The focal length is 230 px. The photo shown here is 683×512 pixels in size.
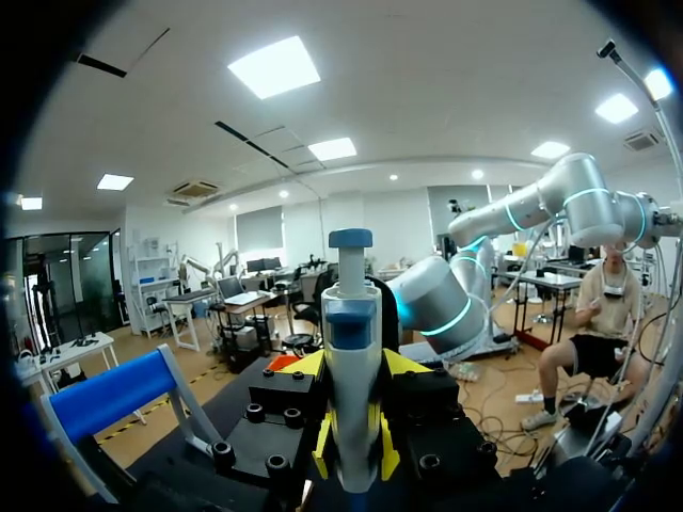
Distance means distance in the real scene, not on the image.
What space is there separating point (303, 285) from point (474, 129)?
3.649 m

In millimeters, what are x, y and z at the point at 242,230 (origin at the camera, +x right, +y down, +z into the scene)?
(-3028, -991, 5722)

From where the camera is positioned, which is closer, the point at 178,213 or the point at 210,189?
the point at 210,189

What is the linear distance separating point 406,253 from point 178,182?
16.202 feet

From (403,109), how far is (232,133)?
1.939 m

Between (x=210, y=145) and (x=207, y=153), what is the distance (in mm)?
218

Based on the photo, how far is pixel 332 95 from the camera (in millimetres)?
1685

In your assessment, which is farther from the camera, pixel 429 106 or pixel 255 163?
pixel 255 163

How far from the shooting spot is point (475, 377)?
59.56 inches

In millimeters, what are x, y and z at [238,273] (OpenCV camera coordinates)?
(-1693, 104, 3085)

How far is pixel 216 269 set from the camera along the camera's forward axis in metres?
2.904

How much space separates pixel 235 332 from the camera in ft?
7.905

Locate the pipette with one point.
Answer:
(351, 352)

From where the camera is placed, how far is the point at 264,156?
2.820m

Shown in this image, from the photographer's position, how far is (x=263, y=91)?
136.6 centimetres

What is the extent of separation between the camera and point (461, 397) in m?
1.350

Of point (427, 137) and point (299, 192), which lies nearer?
point (427, 137)

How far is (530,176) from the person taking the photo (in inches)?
139.16
